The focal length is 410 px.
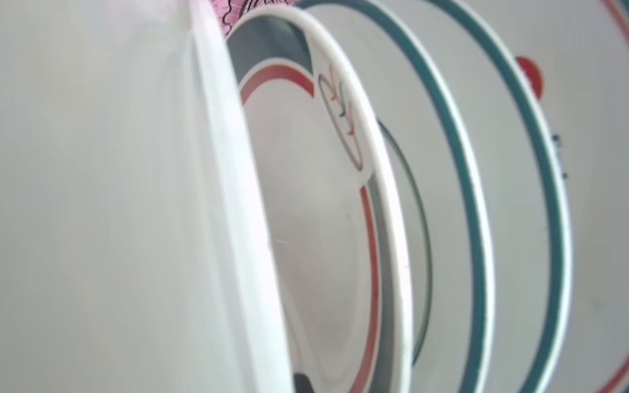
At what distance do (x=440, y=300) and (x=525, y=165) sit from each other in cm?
4.1

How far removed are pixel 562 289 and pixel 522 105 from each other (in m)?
0.045

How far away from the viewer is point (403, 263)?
0.099m

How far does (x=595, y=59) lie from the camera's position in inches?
4.70

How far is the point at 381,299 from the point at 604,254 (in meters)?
0.064

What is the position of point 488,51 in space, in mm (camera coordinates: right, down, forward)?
(48, -39, 119)

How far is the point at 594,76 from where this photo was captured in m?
0.120

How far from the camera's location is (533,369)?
0.118m

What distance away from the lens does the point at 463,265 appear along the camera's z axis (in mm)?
114

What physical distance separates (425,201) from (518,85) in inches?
1.48

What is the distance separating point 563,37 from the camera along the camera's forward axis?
0.124 m

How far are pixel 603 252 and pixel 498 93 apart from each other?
0.049 metres

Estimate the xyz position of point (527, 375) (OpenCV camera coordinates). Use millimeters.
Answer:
(56, 44, 120)

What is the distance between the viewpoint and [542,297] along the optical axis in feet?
0.378

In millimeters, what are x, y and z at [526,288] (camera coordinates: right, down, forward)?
(55, 22, 117)

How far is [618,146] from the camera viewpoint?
118 millimetres

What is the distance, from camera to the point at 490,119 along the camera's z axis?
12.0 centimetres

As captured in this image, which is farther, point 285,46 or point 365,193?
point 285,46

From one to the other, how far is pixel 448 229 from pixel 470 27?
0.055 metres
